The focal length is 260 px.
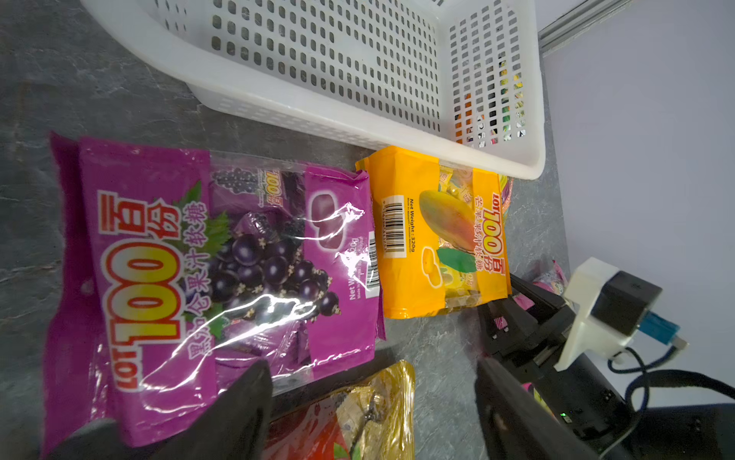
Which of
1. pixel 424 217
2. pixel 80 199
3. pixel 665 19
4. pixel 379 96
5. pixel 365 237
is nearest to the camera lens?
pixel 80 199

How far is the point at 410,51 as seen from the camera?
326 mm

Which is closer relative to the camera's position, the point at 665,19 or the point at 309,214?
the point at 309,214

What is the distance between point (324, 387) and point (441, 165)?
0.208 m

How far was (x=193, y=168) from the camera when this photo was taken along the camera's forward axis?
126 mm

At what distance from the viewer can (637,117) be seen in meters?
0.505

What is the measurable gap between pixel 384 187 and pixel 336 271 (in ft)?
0.255

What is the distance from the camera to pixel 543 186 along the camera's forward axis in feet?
1.756

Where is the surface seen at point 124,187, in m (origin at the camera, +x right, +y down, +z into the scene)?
(-0.107, -0.016, 0.112)

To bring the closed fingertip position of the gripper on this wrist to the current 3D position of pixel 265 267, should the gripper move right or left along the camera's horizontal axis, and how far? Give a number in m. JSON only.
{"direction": "left", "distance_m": 0.059}

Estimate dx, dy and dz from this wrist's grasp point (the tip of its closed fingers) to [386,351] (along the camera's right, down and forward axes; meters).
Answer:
(0.017, 0.069, 0.168)

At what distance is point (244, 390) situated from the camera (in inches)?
3.25

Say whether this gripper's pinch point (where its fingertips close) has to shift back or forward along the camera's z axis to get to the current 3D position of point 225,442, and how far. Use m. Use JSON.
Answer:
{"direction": "back", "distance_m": 0.023}

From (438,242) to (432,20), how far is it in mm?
308

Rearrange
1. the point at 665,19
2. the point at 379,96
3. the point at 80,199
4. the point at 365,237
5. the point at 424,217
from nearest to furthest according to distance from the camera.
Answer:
the point at 80,199 → the point at 365,237 → the point at 424,217 → the point at 379,96 → the point at 665,19

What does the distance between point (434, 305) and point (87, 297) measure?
8.32 inches

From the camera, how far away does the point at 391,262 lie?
8.13 inches

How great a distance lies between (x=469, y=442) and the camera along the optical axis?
0.327 m

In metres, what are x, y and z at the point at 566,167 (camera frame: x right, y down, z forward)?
(0.447, -0.126, 0.589)

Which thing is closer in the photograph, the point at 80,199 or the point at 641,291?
the point at 80,199

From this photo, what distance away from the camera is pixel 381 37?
0.975ft

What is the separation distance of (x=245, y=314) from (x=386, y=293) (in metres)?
0.105

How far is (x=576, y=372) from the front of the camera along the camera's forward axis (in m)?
0.220

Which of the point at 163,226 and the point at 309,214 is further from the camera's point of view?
the point at 309,214

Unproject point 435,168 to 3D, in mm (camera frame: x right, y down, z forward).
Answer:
(58, -48, 228)

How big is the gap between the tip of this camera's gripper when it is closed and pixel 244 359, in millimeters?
83

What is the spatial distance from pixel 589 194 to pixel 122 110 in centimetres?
74.8
